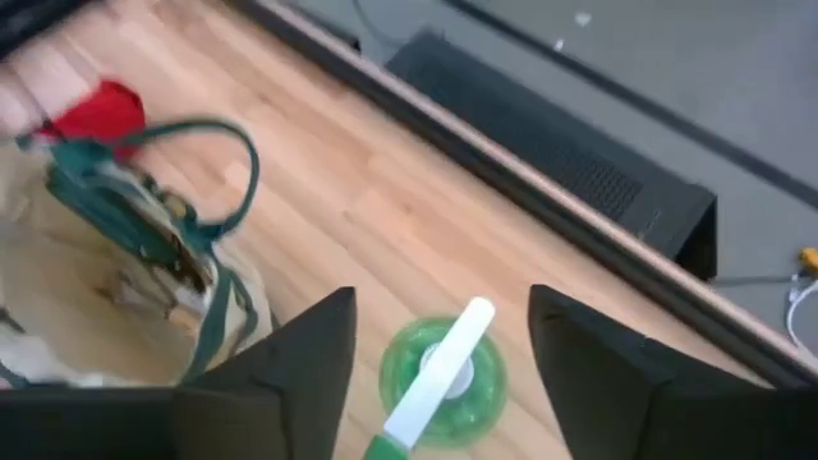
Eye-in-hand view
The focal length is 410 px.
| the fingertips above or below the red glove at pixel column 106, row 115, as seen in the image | below |
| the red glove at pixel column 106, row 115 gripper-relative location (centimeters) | 29.2 left, 2.4 up, 30.2 forward |
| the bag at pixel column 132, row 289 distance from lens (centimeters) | 35.3 |
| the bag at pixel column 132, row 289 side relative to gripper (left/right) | left |
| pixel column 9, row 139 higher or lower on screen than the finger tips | higher |
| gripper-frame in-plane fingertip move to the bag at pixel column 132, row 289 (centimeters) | 24.7 left, 11.4 down |
